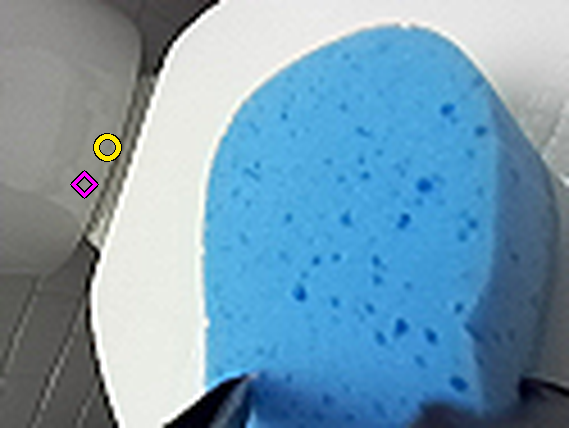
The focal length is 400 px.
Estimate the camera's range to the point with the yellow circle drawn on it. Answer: 460 mm
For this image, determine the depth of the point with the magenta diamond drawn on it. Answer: 461 mm
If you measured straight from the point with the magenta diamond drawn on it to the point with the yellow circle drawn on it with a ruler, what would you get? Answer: 48 mm
